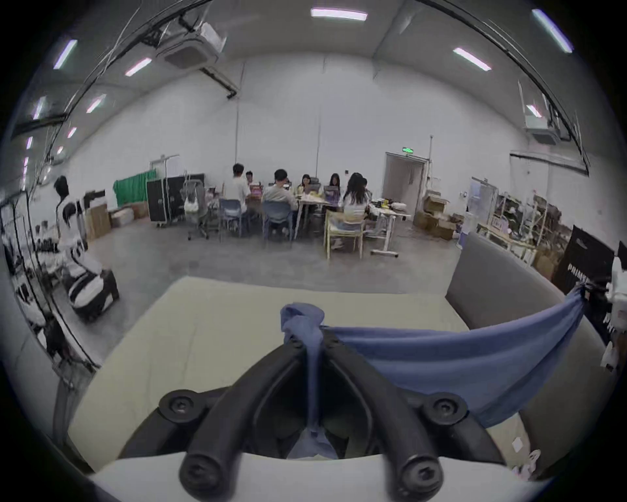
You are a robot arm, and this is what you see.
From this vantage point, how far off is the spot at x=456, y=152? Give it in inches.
176.8 in from the camera.
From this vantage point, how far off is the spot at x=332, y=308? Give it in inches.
40.7 in from the camera.
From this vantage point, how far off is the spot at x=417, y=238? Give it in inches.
163.1 in from the camera.
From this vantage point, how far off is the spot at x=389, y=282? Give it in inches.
88.0 in from the camera.
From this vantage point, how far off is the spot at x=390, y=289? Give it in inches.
82.8 in from the camera.
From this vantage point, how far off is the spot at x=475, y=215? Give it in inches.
125.3 in from the camera.
